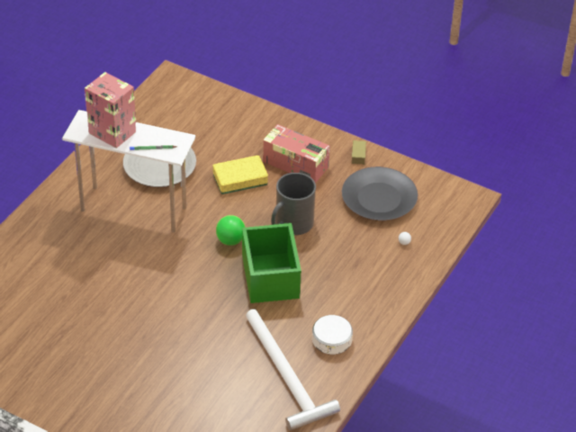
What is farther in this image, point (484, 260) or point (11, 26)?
point (11, 26)

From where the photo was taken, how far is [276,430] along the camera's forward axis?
3.17 metres

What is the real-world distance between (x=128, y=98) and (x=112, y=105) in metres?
0.05

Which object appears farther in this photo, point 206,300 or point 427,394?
point 427,394

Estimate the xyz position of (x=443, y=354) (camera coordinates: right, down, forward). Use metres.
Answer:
(0.417, 0.371, 4.249)

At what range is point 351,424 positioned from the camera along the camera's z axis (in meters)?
4.08

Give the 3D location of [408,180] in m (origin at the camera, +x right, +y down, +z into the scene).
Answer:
(0.278, -0.082, 3.660)

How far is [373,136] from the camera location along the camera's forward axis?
485.6cm

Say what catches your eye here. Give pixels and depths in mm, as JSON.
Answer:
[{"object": "pencil", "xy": [152, 147], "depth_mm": 3405}, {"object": "bin", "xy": [271, 263], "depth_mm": 3484}]

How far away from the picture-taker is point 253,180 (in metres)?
3.64

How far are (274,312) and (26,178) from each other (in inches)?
60.42

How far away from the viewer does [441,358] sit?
423.8cm

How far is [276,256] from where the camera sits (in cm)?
349.8

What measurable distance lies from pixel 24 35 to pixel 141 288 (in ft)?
6.45

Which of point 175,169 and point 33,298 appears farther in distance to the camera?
point 175,169

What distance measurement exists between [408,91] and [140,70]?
854 millimetres

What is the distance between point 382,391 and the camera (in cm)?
415.5

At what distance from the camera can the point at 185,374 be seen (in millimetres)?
3261
